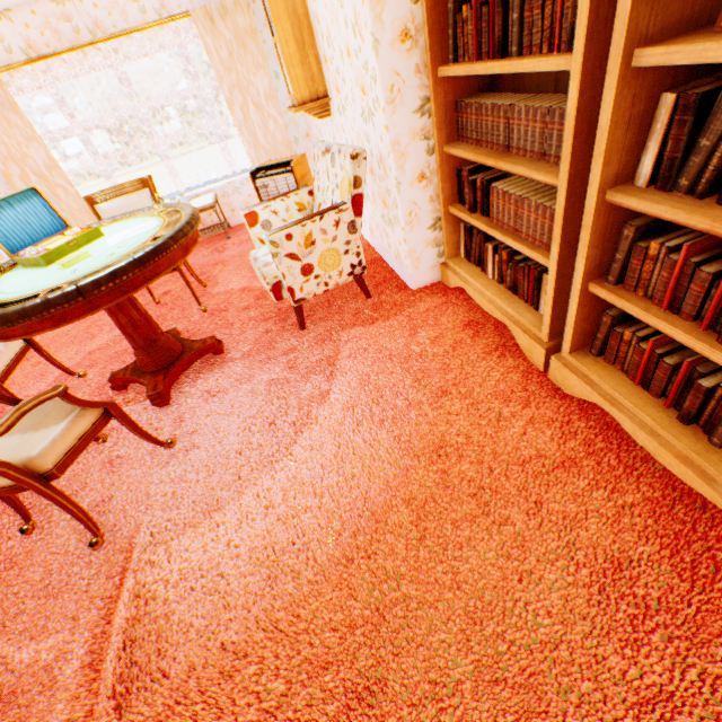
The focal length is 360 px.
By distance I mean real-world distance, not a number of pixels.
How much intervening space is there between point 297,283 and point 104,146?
74033mm

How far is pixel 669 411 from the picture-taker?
1.57 m

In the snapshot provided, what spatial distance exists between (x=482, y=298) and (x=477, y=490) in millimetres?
1381

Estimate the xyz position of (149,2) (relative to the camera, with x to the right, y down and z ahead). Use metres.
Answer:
(-2.55, -4.32, 4.35)

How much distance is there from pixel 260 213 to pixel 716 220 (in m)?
3.04

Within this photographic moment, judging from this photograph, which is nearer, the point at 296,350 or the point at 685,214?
the point at 685,214

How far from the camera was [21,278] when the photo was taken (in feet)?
7.60

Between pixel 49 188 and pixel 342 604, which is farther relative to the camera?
pixel 49 188

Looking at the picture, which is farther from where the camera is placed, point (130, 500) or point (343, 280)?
point (343, 280)

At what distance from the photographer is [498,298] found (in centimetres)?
245

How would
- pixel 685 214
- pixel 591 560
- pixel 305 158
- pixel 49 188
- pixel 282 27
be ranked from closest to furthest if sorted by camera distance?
pixel 685 214, pixel 591 560, pixel 282 27, pixel 305 158, pixel 49 188

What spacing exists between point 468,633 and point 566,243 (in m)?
1.72

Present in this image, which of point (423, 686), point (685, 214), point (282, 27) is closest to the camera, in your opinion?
point (685, 214)

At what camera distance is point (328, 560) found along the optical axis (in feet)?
5.52

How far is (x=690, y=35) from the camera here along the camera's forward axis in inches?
43.1

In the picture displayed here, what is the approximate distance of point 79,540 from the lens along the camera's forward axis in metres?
2.10

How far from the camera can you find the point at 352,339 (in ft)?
9.55

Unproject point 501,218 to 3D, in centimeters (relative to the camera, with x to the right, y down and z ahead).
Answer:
(87, -88, 222)

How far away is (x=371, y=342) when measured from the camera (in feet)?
9.23

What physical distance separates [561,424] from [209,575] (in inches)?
75.7

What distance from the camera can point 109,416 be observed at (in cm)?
205

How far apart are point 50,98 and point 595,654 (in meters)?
75.7

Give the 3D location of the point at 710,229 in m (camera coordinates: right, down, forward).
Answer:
(1.08, -0.41, 1.12)
